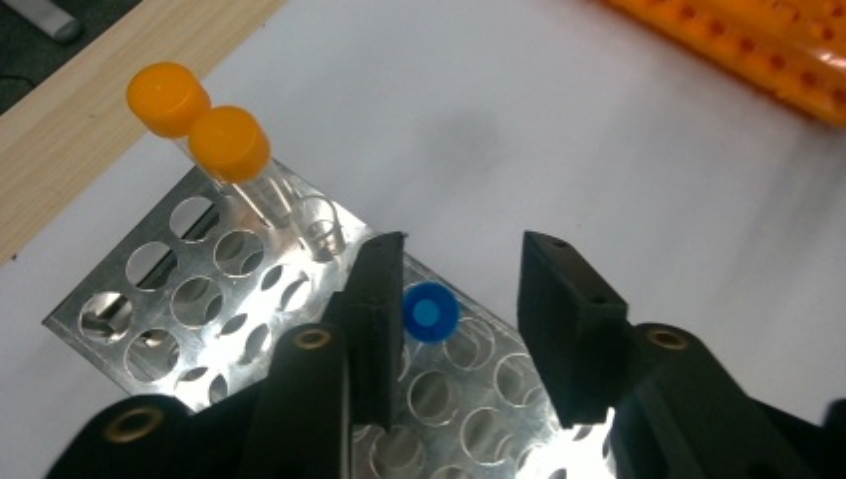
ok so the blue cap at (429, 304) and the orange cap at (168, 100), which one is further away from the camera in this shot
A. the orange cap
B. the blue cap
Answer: A
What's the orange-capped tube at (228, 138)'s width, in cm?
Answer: 1.7 cm.
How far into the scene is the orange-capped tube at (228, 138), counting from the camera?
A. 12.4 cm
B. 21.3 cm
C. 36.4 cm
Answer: A
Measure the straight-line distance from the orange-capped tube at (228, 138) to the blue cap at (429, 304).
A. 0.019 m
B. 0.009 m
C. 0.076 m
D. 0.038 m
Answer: C
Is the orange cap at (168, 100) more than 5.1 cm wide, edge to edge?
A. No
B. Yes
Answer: A
